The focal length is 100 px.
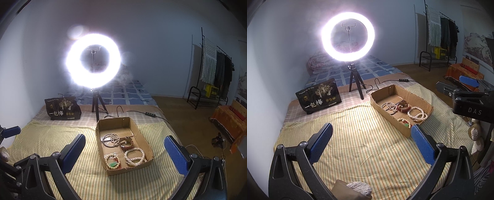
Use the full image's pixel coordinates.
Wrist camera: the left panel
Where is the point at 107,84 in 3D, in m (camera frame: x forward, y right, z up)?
(1.269, -0.224, 0.311)

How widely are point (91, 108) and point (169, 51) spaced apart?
178.2 cm

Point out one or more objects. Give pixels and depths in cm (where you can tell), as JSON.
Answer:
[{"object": "dark bangle", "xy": [107, 140]}, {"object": "coiled white pearl strand", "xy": [135, 156]}, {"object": "smaller pearl string", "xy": [115, 138]}, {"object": "shallow cardboard box", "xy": [123, 143], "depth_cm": 39.8}, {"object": "striped bedspread", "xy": [61, 138], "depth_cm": 38.4}]

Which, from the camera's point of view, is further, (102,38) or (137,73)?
(137,73)

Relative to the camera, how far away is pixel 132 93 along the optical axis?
1053 millimetres

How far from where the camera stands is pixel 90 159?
1.028ft

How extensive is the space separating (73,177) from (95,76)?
1.552 feet

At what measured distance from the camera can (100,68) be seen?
0.45 metres

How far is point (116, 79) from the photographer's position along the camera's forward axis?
124.3 cm

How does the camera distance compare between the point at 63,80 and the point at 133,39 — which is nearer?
the point at 63,80

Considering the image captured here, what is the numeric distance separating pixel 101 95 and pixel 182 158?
3.102 feet

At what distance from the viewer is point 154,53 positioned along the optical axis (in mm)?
1530

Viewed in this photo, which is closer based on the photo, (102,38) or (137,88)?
(102,38)

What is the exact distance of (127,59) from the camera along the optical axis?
1583 millimetres

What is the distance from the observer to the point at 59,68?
81.4 centimetres

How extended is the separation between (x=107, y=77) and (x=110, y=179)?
1.516 feet

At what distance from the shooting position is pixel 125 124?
1.612 ft

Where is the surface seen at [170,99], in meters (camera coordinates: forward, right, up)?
(1.825, 0.982, 0.158)
